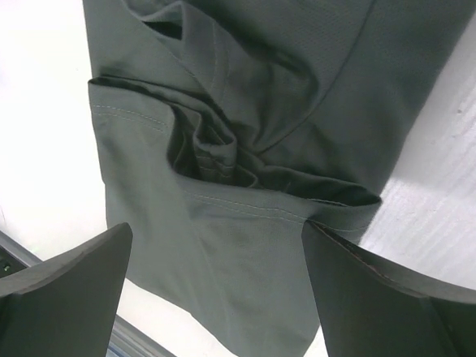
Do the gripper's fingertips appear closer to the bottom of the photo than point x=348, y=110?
yes

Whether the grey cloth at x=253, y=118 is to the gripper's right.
yes

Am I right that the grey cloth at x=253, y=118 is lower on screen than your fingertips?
no

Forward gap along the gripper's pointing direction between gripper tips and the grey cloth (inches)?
1.9 inches

